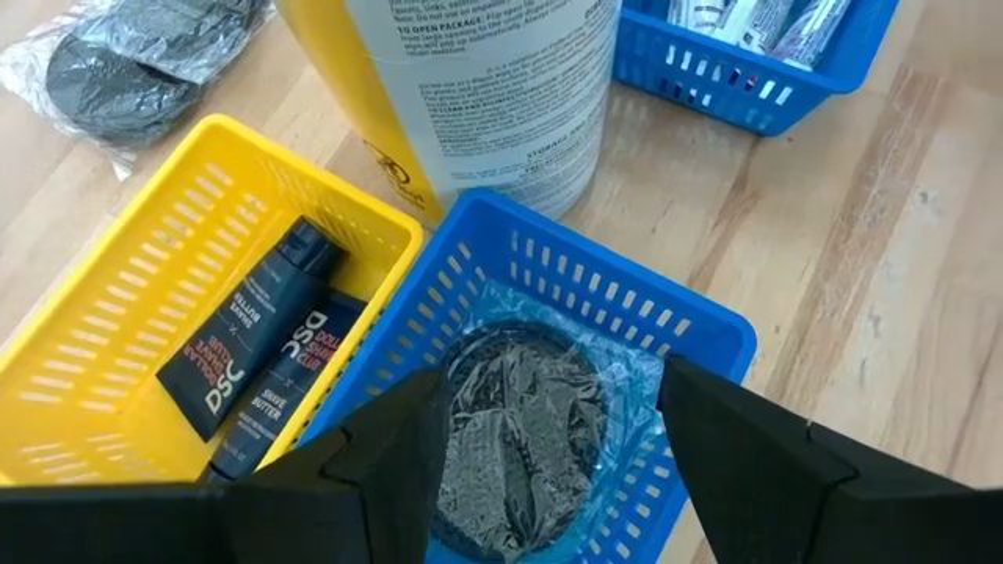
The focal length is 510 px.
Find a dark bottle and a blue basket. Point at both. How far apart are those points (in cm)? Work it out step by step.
Dark bottle: pixel (231, 347), depth ~ 21.9 cm
Blue basket: pixel (737, 85), depth ~ 21.3 cm
Offset in the image plane ~ 24.4 cm
Depth offset = 21.9 - 21.3 = 0.6 cm
Distance = sqrt(offset in the image plane**2 + depth offset**2) = sqrt(24.4**2 + 0.6**2) = 24.4 cm
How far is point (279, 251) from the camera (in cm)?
21.7
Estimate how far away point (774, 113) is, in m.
0.220
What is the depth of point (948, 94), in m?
0.241
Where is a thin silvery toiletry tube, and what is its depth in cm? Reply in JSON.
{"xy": [806, 39], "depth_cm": 23.0}
